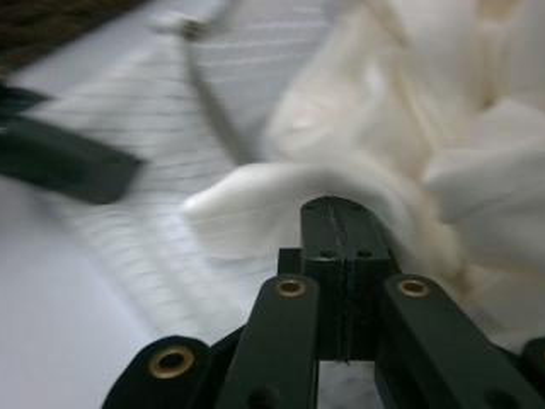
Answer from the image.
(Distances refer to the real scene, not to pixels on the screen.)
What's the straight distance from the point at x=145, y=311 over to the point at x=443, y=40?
15.2cm

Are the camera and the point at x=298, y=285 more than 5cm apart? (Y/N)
Y

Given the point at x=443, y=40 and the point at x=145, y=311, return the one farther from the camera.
the point at x=443, y=40

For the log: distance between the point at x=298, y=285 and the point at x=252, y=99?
11.9cm

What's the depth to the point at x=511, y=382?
4.6cm

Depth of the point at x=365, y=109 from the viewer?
14.4cm

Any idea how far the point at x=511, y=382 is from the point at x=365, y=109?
11.5cm

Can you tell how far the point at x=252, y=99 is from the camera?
17.1cm

